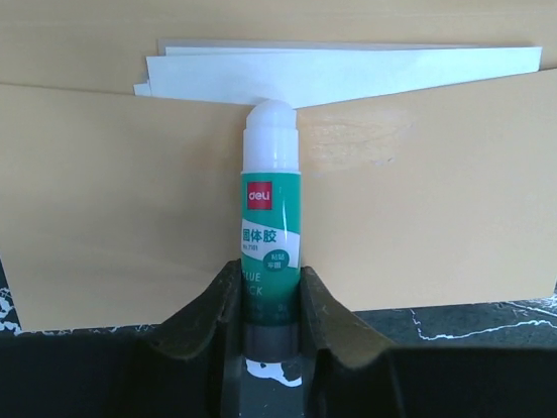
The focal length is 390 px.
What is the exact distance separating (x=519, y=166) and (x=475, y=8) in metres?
0.058

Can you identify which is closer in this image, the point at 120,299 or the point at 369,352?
the point at 369,352

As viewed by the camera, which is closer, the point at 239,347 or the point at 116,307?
the point at 239,347

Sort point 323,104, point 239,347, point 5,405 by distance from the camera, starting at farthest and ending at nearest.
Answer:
point 323,104, point 239,347, point 5,405

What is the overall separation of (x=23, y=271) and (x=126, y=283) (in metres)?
0.038

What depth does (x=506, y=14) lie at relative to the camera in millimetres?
131

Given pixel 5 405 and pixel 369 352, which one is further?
pixel 369 352

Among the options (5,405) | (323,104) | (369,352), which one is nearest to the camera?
(5,405)

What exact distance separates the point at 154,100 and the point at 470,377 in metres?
0.125

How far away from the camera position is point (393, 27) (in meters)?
0.130

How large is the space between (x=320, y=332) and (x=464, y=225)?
96mm

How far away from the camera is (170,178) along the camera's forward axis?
0.139 meters

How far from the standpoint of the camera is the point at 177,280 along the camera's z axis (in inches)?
5.98

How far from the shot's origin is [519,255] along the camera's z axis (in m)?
0.158

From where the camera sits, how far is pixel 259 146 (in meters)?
0.122

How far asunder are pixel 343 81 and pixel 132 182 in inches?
3.18

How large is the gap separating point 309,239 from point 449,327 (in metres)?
0.077

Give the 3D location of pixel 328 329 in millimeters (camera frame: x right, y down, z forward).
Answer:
(11, 26, 84)

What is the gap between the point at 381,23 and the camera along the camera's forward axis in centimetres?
12.9

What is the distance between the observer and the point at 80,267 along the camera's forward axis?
0.147 metres

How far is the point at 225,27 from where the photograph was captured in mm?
127

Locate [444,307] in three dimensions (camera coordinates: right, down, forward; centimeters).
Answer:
(7.0, 4.2, 16.5)

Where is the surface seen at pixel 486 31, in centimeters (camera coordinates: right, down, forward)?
(7.0, -5.9, 13.2)
